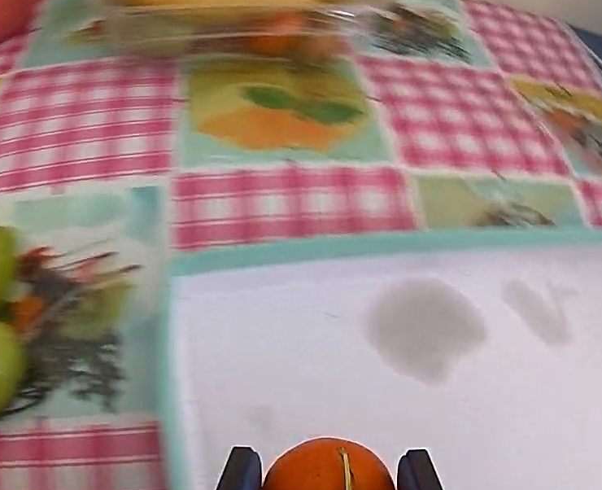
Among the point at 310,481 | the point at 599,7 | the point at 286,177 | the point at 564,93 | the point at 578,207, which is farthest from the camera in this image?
the point at 599,7

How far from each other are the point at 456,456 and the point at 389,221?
4.72 inches

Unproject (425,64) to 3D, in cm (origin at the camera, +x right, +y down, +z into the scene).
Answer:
(9.0, -13.8, 35.1)

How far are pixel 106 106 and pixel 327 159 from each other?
0.444ft

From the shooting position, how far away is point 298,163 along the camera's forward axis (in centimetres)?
26.2

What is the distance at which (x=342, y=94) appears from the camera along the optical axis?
0.305 meters

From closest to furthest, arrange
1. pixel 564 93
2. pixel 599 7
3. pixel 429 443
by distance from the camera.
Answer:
pixel 429 443, pixel 564 93, pixel 599 7

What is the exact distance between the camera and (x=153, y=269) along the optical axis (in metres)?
0.224

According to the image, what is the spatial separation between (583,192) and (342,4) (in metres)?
0.195

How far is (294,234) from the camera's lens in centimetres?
24.3

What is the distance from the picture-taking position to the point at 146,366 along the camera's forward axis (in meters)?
0.198

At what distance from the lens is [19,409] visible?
0.589ft

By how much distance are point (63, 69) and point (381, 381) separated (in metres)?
0.287

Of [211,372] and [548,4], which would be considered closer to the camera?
[211,372]

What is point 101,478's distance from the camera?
16.9 centimetres

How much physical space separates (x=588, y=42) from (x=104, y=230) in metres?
0.498

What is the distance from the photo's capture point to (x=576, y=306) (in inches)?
9.48

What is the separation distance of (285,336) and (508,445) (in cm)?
11.0

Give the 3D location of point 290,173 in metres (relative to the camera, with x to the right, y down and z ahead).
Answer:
(-0.005, -0.037, 0.258)

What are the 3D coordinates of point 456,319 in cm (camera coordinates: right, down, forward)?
(7.4, 3.4, 22.6)

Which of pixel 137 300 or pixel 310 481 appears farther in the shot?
pixel 137 300

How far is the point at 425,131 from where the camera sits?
0.958 ft
